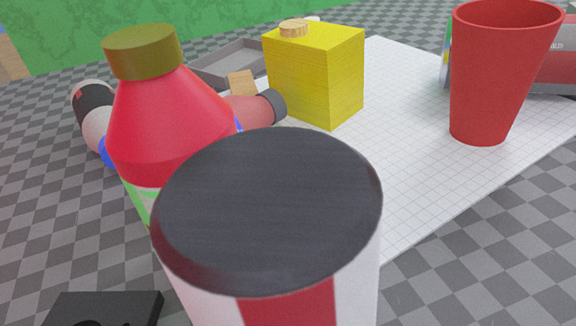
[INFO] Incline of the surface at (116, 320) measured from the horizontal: 0°
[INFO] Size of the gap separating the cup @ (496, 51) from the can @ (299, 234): 15.5 cm
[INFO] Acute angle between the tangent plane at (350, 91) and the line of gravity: 0°
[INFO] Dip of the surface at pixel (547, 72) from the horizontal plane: 88°
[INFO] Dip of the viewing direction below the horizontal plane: 38°
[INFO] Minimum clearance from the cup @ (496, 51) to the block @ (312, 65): 7.0 cm
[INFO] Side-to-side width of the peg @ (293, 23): 2.5 cm
